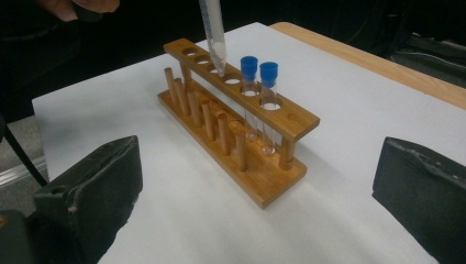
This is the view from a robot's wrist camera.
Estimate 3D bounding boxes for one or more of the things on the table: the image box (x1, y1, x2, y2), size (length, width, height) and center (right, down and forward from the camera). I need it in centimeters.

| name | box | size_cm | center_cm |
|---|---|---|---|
| wooden test tube rack | [158, 38, 320, 209] | [23.3, 9.3, 8.6] | [-0.9, -3.0, 29.7] |

